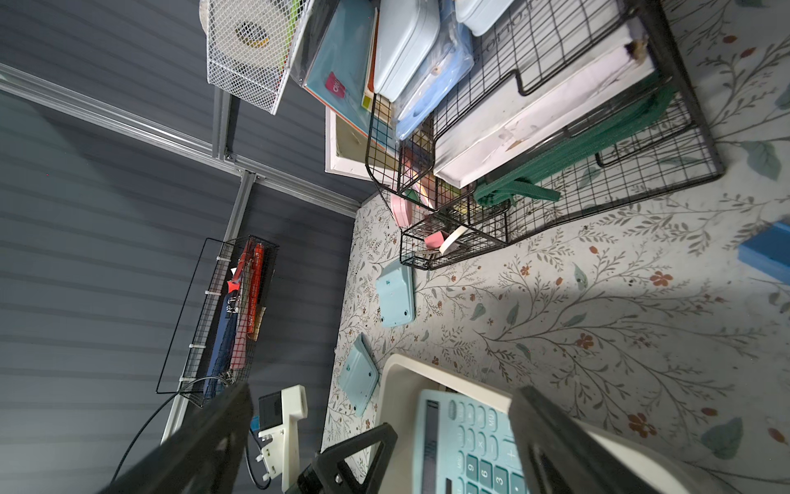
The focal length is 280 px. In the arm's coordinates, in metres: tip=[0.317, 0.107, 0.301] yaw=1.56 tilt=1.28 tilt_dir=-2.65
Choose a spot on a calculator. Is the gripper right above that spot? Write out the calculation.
Calculator: at (465, 460)
Spot straight below the gripper: (688, 412)
Offset right in the image: about -0.160 m
Offset up in the image: about -0.040 m
Image right, in the arm's axes = (cos(yaw), sin(yaw)) = (cos(1.56), sin(1.56)) = (0.011, 1.000)
Image up, in the arm's axes = (-sin(yaw), cos(yaw)) = (-1.000, 0.011)
Move = offset right * image right + offset up * image up = -0.160 * (0.011, 1.000) + (-0.040) * (-1.000, 0.011) = (0.038, -0.160) m
New position = tip + move = (0.317, 0.107) + (0.038, -0.160) = (0.355, -0.053) m
Distance to move = sqrt(0.038^2 + (-0.160)^2) = 0.164 m
Lined up (within 0.02 m)? 0.164 >= 0.02, so no
